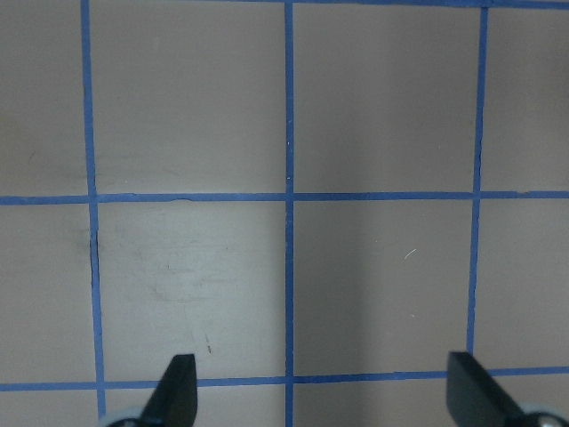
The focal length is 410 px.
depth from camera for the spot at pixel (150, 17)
about 48.9 cm

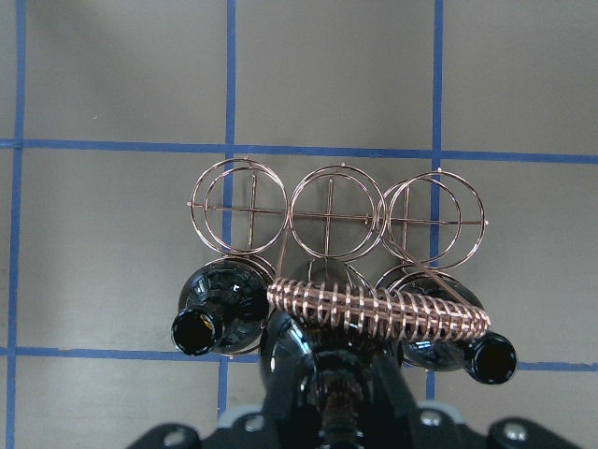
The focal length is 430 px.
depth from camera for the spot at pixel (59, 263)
about 49.6 cm

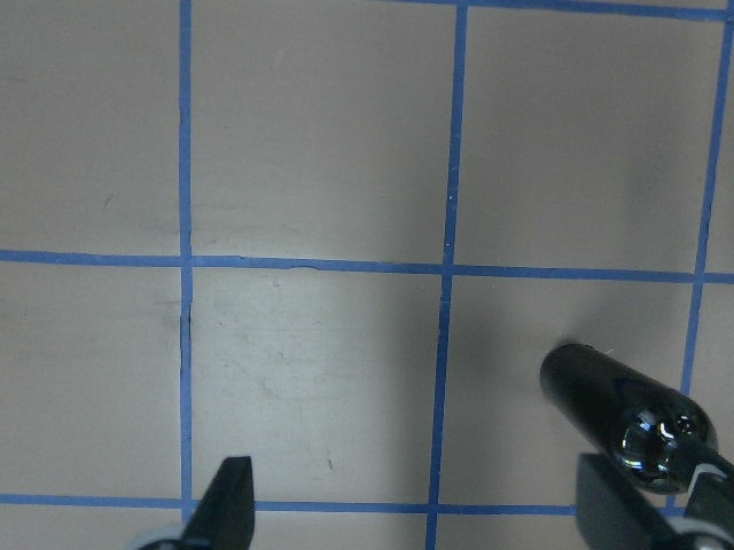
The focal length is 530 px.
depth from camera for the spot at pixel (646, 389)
about 37.4 cm

